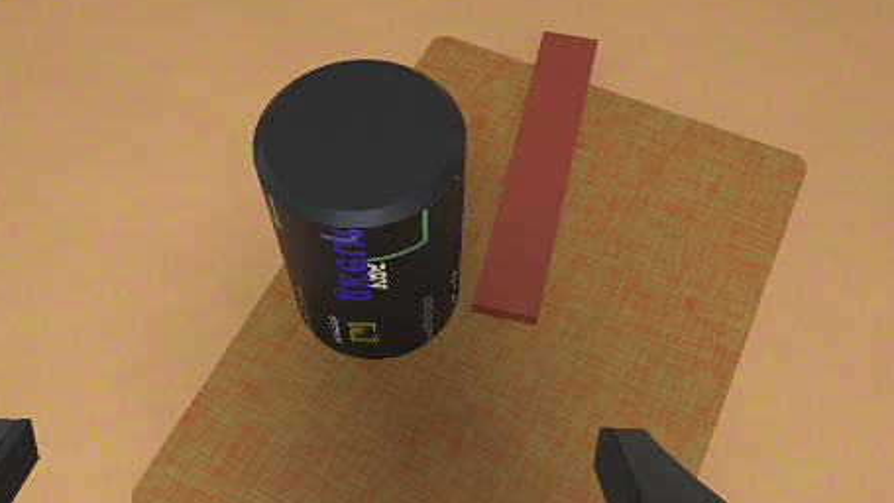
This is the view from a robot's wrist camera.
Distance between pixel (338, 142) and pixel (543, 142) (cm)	15.7
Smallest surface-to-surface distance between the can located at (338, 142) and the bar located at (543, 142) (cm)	0.7
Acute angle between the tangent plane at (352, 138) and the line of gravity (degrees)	90
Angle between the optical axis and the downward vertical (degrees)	32
